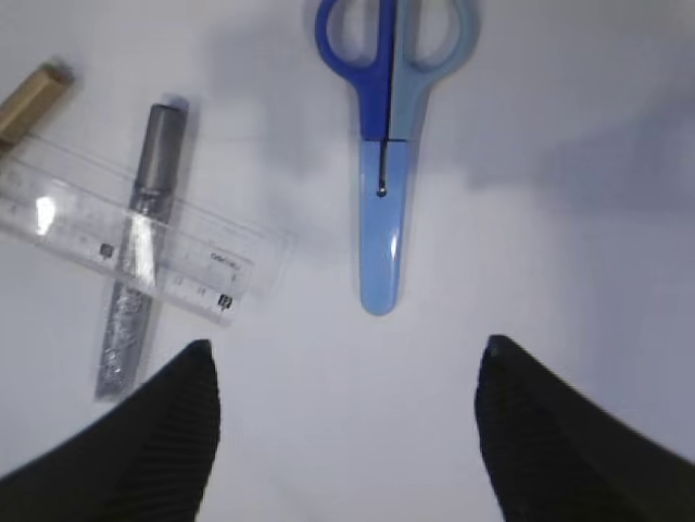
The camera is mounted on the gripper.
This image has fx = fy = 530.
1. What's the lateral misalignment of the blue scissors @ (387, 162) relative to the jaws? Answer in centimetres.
1.7cm right
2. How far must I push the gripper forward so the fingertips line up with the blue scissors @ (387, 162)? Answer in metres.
0.088m
